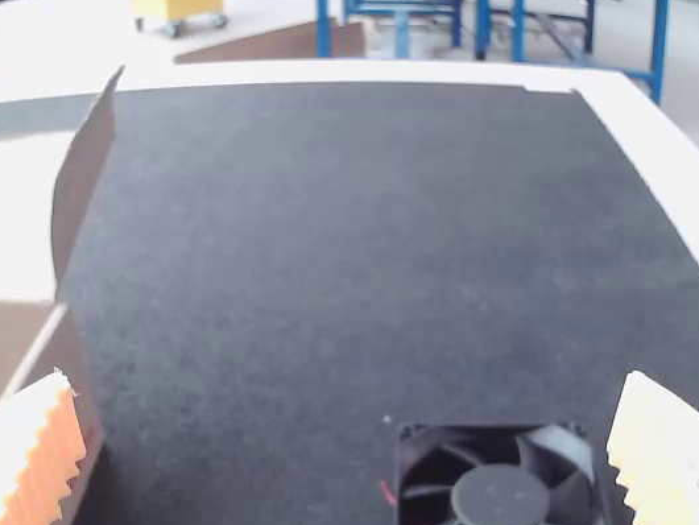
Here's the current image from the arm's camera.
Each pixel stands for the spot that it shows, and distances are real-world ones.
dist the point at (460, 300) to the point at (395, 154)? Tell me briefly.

Estimated: 216 mm.

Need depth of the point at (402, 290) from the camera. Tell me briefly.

Estimated at 452 mm.

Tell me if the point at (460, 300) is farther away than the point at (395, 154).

no

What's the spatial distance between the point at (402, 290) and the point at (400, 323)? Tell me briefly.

Somewhere around 34 mm.

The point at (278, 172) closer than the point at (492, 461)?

no

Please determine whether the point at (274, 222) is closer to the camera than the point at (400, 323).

no

